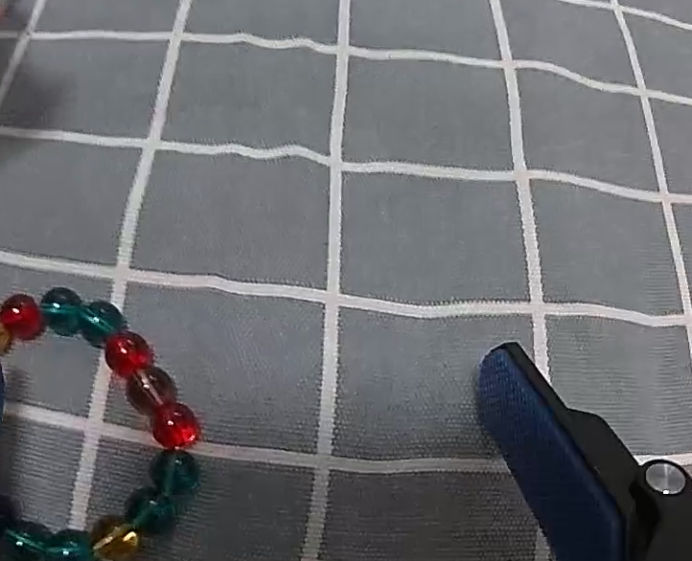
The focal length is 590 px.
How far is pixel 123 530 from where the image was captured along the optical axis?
0.11 meters

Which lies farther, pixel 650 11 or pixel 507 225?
pixel 650 11

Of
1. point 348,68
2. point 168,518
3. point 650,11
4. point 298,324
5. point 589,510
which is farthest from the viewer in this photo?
point 650,11

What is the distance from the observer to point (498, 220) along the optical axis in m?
0.14

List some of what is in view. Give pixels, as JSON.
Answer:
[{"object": "colorful bead bracelet", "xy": [89, 427]}]

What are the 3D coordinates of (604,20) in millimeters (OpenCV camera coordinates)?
(93, -84, 177)

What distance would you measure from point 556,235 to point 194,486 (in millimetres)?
105

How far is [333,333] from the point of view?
13.1cm

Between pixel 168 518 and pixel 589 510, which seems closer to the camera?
pixel 589 510

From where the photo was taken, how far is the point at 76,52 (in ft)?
0.49

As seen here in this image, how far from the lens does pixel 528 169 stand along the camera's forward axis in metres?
0.15

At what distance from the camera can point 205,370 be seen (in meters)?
0.12

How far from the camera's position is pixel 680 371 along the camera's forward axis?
135 millimetres

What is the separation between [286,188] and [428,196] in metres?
0.04

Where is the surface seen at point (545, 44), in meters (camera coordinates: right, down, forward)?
(0.066, -0.071, 0.169)

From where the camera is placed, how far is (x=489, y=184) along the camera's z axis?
14.9 centimetres

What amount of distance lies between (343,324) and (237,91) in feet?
0.23

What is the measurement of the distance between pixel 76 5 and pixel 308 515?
16.0 centimetres
